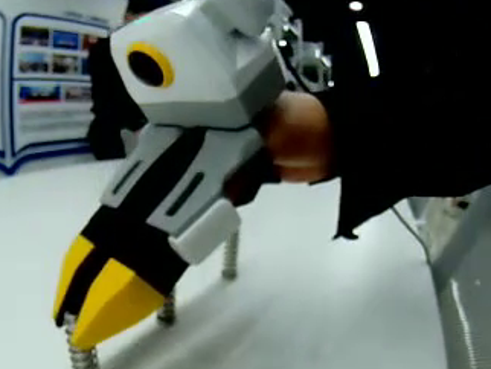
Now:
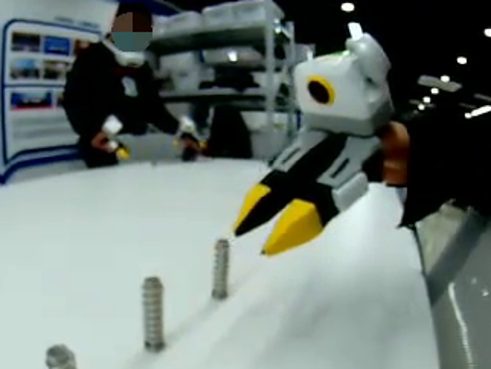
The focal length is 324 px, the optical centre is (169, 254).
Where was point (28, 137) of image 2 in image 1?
[36, 131]
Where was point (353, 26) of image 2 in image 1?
[360, 25]
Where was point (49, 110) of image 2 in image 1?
[58, 104]
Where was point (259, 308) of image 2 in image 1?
[268, 288]
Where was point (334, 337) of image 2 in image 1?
[342, 317]
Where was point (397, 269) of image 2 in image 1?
[402, 257]
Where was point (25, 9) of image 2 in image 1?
[34, 4]
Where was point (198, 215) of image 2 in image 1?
hidden
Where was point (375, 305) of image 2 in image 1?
[382, 289]
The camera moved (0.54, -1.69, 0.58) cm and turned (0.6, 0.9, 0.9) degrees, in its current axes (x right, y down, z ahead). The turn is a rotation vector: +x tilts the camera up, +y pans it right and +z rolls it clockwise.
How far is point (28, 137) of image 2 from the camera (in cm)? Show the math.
Same point in image 1: (36, 131)
Lens distortion: too large to triangulate
Estimated depth ≈ 220.5 cm
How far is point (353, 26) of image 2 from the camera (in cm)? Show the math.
Same point in image 1: (360, 25)
Lens distortion: too large to triangulate
Estimated depth ≈ 295.2 cm
